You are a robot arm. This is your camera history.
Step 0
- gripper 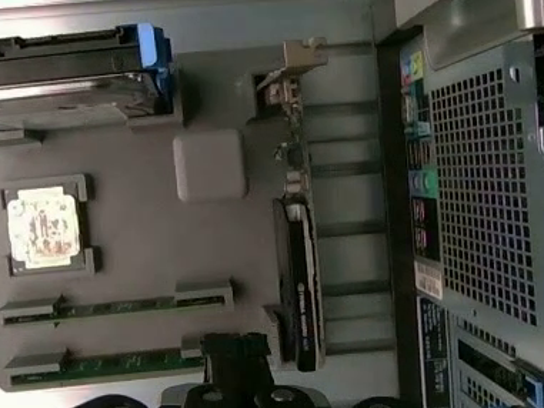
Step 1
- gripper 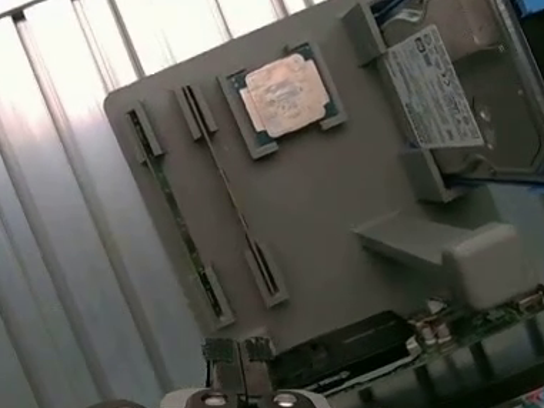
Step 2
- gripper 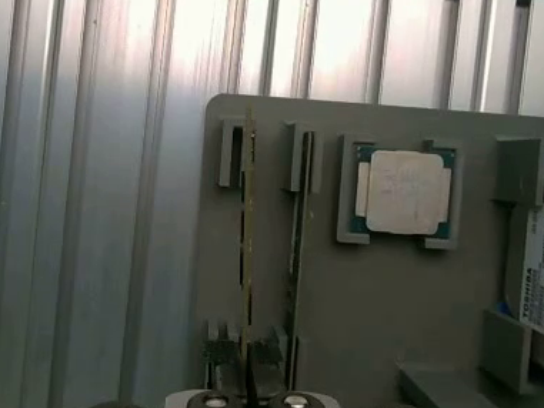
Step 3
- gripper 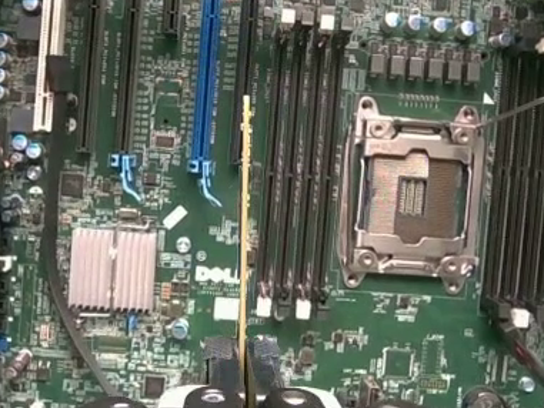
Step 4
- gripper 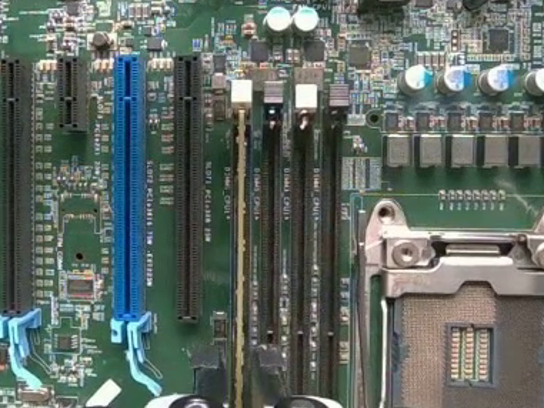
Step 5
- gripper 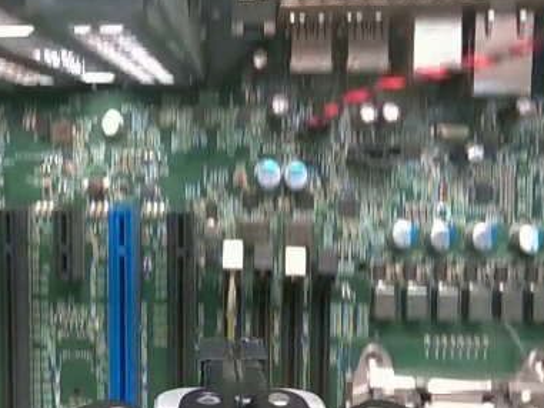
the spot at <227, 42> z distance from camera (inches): 7
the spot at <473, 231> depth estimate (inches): 8
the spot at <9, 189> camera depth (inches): 8
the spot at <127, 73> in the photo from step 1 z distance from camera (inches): 14
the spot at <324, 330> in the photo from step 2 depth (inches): 13
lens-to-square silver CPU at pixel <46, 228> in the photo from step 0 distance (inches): 13
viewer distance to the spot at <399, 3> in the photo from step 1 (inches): 12
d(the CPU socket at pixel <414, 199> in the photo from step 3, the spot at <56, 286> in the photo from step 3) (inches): 8
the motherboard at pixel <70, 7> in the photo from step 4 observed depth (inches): 7
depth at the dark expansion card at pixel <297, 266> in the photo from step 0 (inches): 12
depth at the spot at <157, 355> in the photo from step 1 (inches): 14
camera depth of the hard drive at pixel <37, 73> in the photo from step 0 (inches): 8
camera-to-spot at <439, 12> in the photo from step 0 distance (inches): 12
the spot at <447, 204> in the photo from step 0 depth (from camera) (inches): 13
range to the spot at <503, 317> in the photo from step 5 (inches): 8
